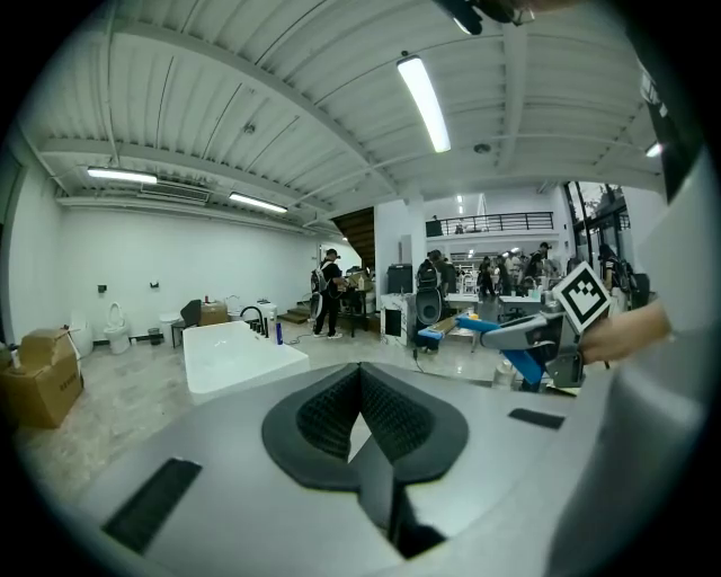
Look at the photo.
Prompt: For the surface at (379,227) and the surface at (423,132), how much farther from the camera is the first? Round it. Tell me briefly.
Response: Around 1.8 m, I think.

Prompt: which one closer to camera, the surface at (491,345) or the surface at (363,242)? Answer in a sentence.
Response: That would be the surface at (491,345).

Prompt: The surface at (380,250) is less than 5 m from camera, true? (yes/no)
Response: yes

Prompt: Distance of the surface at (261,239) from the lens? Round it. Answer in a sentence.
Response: It's roughly 3.9 m from the lens.

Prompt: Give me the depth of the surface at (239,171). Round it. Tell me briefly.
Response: Estimated at 2.0 m.

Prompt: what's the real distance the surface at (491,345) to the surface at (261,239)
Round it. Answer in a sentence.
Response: I'd say 4.7 m.

